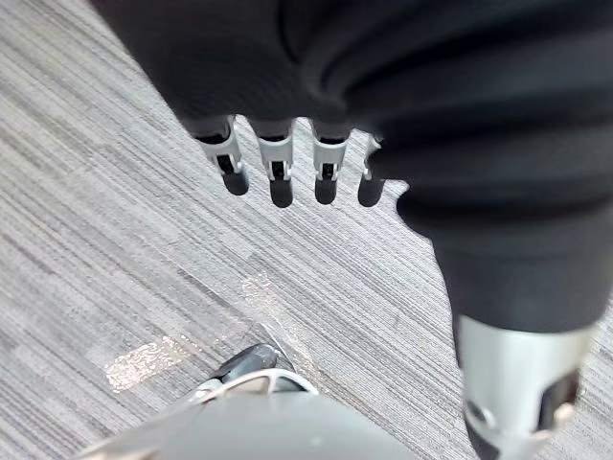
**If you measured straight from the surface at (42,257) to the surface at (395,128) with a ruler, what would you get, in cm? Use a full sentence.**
Measured in 3D, the distance from the surface at (42,257) to the surface at (395,128) is 67.2 centimeters.

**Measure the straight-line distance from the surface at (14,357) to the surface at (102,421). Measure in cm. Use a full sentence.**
The segment joining the surface at (14,357) and the surface at (102,421) has a length of 18.4 centimeters.

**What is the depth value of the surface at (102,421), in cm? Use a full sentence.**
The distance between the lens and the surface at (102,421) is 48.7 centimeters.

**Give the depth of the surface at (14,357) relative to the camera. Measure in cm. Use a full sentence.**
The surface at (14,357) lies at roughly 48.2 centimeters from the camera.

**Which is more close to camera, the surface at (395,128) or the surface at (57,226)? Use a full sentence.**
Between the surface at (395,128) and the surface at (57,226), the one that comes first in depth is the surface at (395,128).

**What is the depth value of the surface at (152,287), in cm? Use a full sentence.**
The picture puts the surface at (152,287) at a depth of 52.8 centimeters.

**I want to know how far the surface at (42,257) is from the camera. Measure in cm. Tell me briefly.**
The surface at (42,257) is at a depth of 51.0 centimeters.

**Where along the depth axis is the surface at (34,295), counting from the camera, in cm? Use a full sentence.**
The surface at (34,295) appears at a camera distance of 50.1 centimeters.

